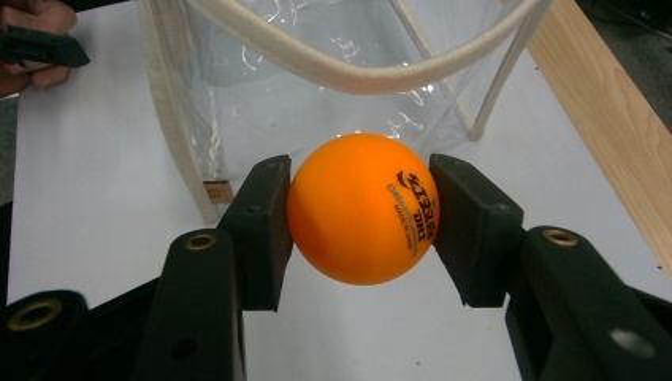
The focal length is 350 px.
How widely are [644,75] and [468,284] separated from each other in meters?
1.63

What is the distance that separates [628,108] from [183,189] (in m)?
0.44

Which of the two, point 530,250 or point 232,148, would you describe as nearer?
point 530,250

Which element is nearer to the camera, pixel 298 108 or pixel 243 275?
pixel 243 275

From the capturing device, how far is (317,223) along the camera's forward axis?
0.09m

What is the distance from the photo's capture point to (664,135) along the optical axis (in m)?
0.33

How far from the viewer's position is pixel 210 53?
348 mm

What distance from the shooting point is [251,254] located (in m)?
0.08

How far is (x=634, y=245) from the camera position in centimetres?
27.4

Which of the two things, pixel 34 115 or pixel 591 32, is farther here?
pixel 591 32

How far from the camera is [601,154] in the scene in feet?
1.07

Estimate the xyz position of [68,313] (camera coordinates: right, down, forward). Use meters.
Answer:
(-0.044, 0.020, 0.056)

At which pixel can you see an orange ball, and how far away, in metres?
(360, 208), 0.085 metres

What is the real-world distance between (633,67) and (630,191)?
4.300 ft

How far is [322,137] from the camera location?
0.31 m

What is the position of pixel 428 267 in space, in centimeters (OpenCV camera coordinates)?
(7.3, 6.1, 27.0)

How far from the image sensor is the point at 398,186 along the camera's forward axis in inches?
3.46

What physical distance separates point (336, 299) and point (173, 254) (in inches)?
8.24
